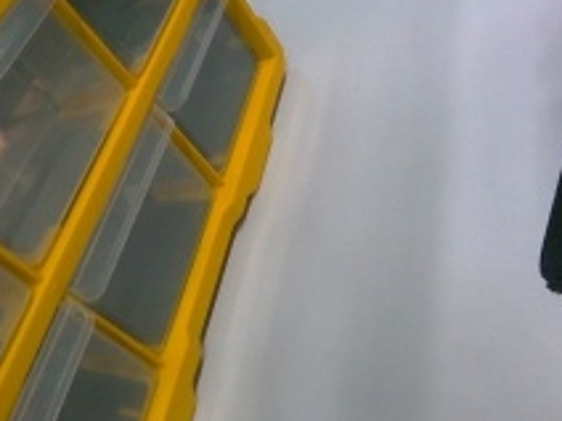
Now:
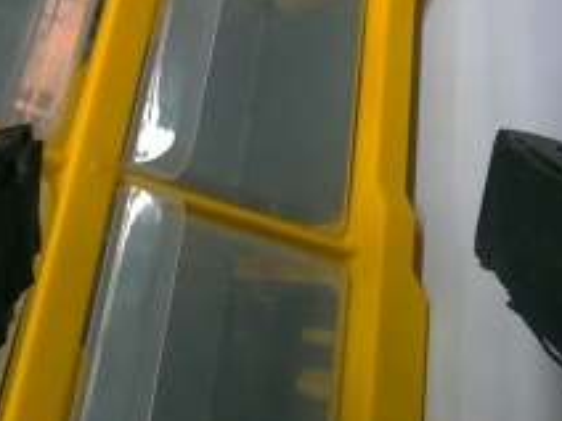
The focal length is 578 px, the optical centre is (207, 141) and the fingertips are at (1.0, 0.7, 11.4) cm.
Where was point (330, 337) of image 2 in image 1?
[137, 414]
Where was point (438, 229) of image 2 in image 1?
[212, 362]
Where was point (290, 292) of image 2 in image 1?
[124, 381]
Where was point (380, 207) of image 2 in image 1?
[184, 342]
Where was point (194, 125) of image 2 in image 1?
[110, 272]
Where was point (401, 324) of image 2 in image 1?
[178, 414]
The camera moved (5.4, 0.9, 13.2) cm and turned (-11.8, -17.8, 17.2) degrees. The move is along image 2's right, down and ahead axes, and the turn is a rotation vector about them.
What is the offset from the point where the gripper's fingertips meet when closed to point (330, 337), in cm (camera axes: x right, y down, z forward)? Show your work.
Match in image 1: (137, 414)
Lens distortion: small
Corrected for the turn = (137, 414) rotated by (11.8, 17.8, -17.2) degrees = (379, 268)
Parallax in y = 268 - 337 = -69 px
Pixels from centre = 268 - 141 = 127 px
Depth = (focal length * move down - pixels from centre * move ahead) / parallax = (578 * 0.9 - 127 * 13.2) / (-69) = (520.2 - 1676.4) / (-69) = -1156.2 / (-69) = 16.8 cm
Right of the camera = (x - centre x) * depth / focal length = (330 - 207) * 16.8 / 578 = 3.6 cm
Down from the camera = (y - centre y) * depth / focal length = (337 - 141) * 16.8 / 578 = 5.7 cm
Offset = (right, down, depth) - fingertips = (3.6, 5.7, 16.8) - (1.0, 0.7, 11.4) = (2.6, 5.0, 5.4) cm
Between the fingers? no
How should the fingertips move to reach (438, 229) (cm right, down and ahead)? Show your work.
Match in image 1: (212, 362)
Lens distortion: small, but there's too little parallax to triangulate reliably
Depth ~ 18.5 cm
Right of the camera = (x - centre x) * depth / focal length = (438 - 207) * 18.5 / 578 = 7.4 cm
Down from the camera = (y - centre y) * depth / focal length = (229 - 141) * 18.5 / 578 = 2.8 cm
Offset = (right, down, depth) - fingertips = (7.4, 2.8, 18.5) - (1.0, 0.7, 11.4) = (6.4, 2.1, 7.1) cm
Between the fingers? no
